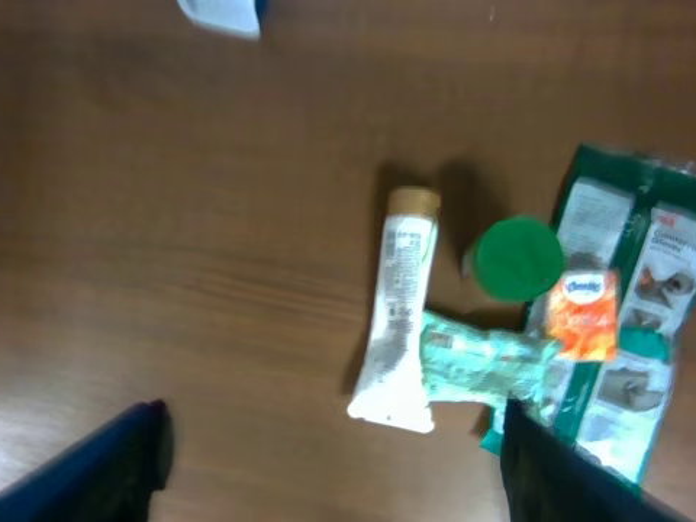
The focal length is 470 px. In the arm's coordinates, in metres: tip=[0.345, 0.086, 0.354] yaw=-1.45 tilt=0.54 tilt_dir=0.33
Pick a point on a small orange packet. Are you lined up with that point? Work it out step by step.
Small orange packet: at (583, 295)
Going straight down, the gripper lands at: (370, 332)
Gap right in the image ≈ 0.185 m
Gap up in the image ≈ 0.035 m
Image right, in the arm's axes = (cos(yaw), sin(yaw)) = (cos(-1.45), sin(-1.45)) = (0.121, -0.993)
Image up, in the arm's axes = (-sin(yaw), cos(yaw)) = (0.993, 0.121)
Move = gap right × image right + gap up × image up = 0.185 × (0.121, -0.993) + 0.035 × (0.993, 0.121) = (0.057, -0.179) m
New position = tip + move = (0.345, 0.086) + (0.057, -0.179) = (0.402, -0.093) m
Distance to move = √(0.057² + (-0.179)²) = 0.188 m
Lined up (within 0.02 m)? 0.188 ≥ 0.02, so no
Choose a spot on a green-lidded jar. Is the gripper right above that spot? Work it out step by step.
Green-lidded jar: at (512, 260)
Going straight down, the gripper lands at: (370, 332)
Gap right in the image ≈ 0.112 m
Gap up in the image ≈ 0.061 m
Image right, in the arm's axes = (cos(yaw), sin(yaw)) = (cos(-1.45), sin(-1.45)) = (0.121, -0.993)
Image up, in the arm's axes = (-sin(yaw), cos(yaw)) = (0.993, 0.121)
Move = gap right × image right + gap up × image up = 0.112 × (0.121, -0.993) + 0.061 × (0.993, 0.121) = (0.074, -0.104) m
New position = tip + move = (0.345, 0.086) + (0.074, -0.104) = (0.419, -0.018) m
Distance to move = √(0.074² + (-0.104)²) = 0.128 m
Lined up (within 0.02 m)? 0.128 ≥ 0.02, so no
